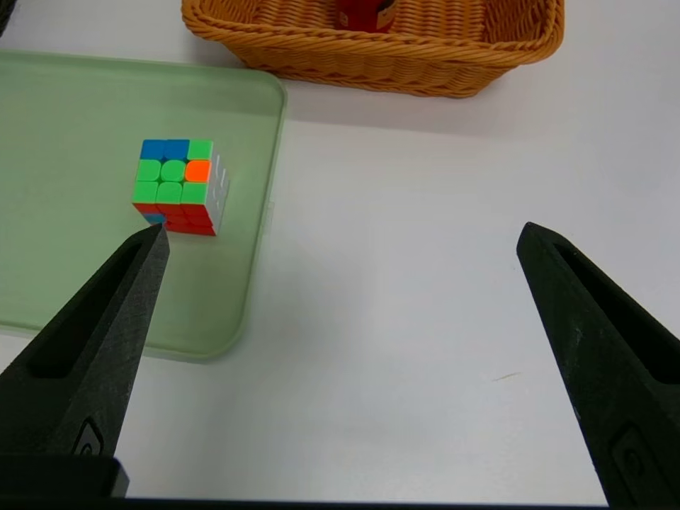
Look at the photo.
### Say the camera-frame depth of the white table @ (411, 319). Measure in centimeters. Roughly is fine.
I'd say 36 centimeters.

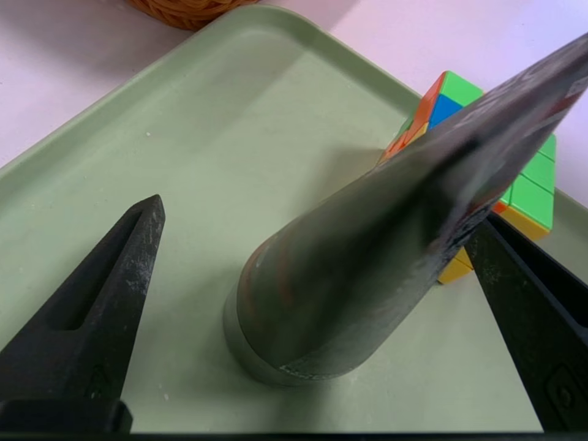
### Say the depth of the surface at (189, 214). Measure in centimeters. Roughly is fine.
I'd say 16 centimeters.

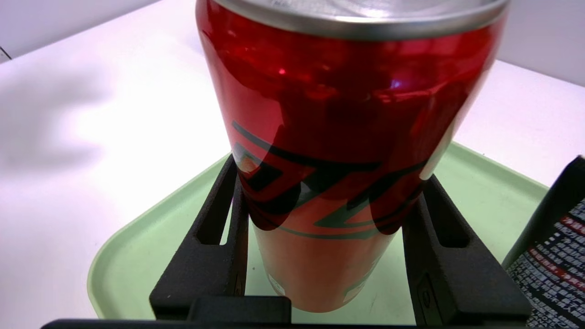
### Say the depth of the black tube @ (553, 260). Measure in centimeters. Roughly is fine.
I'd say 11 centimeters.

